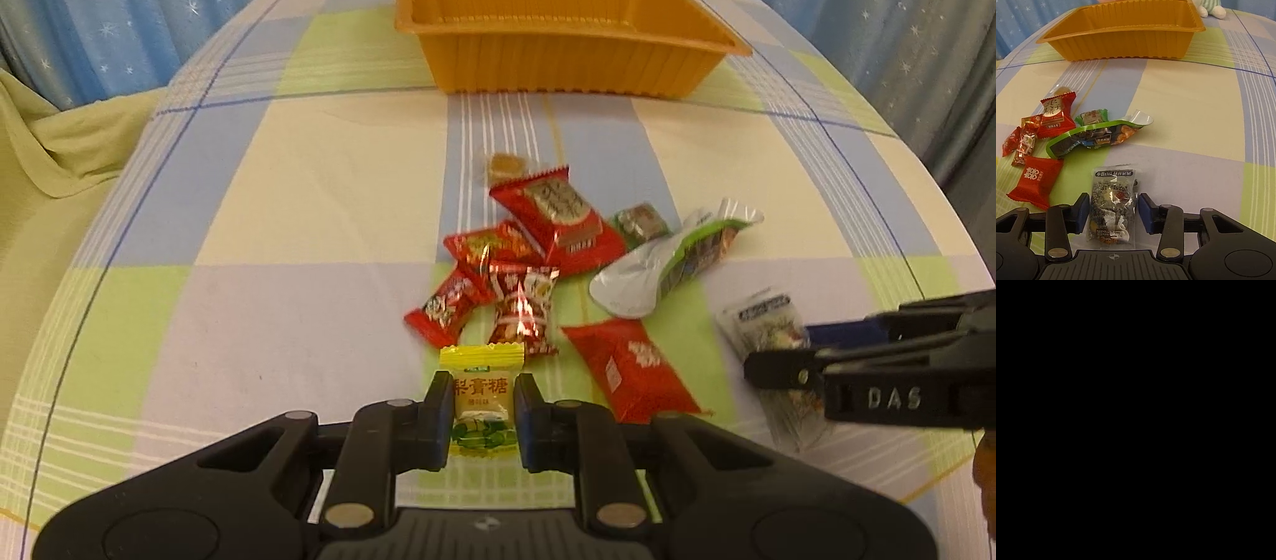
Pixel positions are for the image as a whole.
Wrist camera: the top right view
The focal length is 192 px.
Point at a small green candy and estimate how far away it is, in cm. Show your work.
Location: (1092, 117)
Edges: (1074, 120), (1107, 114)
Size in pixels = √((1107 - 1074)² + (120 - 114)²) = 34 px
Real size ≈ 4.3 cm
Depth = focal length · real size / size in pixels = 192 · 4.3 / 34 = 24.3 cm
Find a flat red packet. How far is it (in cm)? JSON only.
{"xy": [1036, 182], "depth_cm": 18.0}
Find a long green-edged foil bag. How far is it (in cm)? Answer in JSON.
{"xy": [1094, 135], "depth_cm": 19.3}
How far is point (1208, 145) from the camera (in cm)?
18.6
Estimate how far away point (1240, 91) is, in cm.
21.6
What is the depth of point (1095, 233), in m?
0.13
